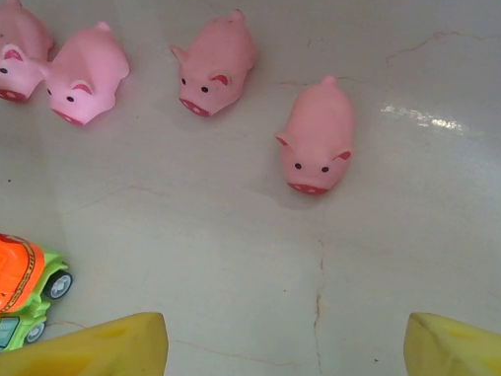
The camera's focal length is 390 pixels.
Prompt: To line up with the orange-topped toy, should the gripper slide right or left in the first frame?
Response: Left.

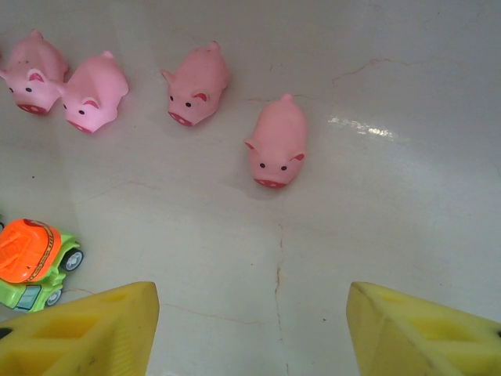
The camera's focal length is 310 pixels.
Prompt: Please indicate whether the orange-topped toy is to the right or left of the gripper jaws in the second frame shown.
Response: Left.

